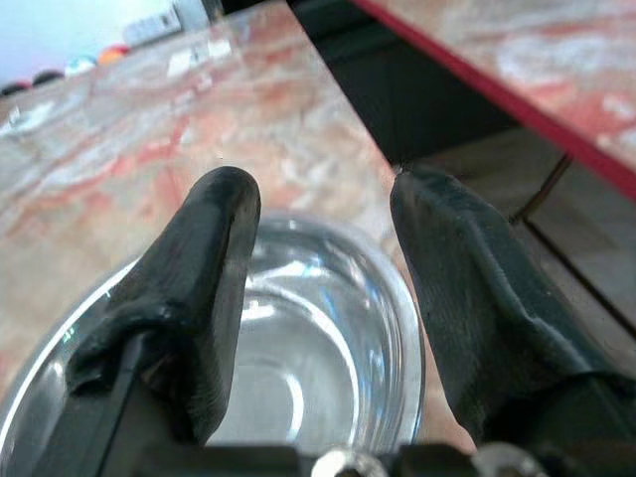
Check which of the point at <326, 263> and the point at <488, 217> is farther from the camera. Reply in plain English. Of the pair the point at <326, 263> and the point at <488, 217>, the one farther out is the point at <326, 263>.
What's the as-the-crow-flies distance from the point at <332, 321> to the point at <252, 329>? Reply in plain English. The real-world distance between the point at <332, 321> and the point at <252, 329> is approximately 0.040 m.
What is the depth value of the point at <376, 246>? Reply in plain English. By my estimate, the point at <376, 246> is 0.169 m from the camera.
